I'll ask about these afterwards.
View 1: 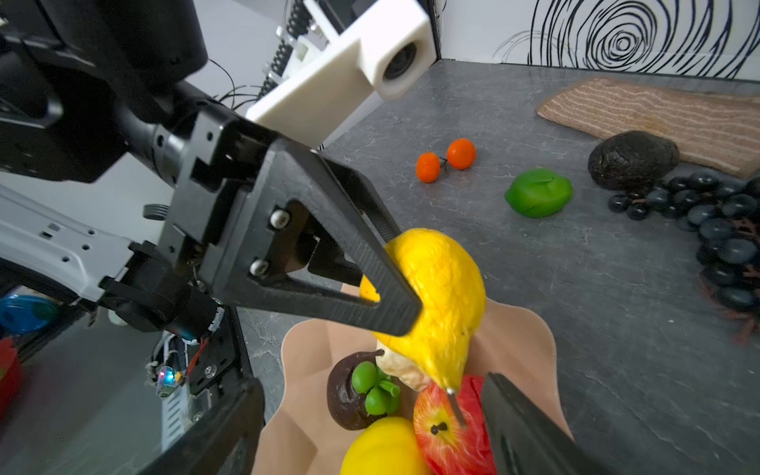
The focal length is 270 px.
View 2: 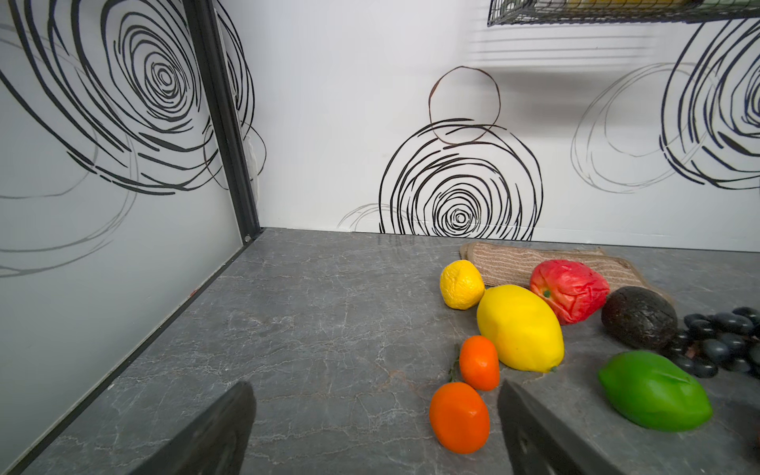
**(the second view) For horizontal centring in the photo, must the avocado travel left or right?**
left

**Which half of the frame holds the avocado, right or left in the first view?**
right

